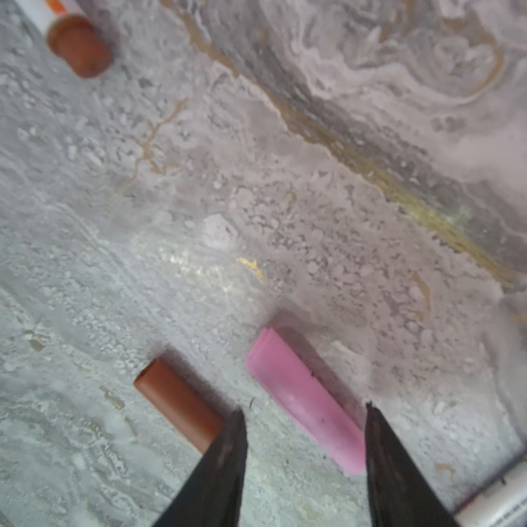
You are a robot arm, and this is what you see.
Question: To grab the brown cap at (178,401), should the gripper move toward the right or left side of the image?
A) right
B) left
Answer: B) left

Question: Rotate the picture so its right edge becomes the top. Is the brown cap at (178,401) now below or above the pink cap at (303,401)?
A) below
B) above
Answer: A) below

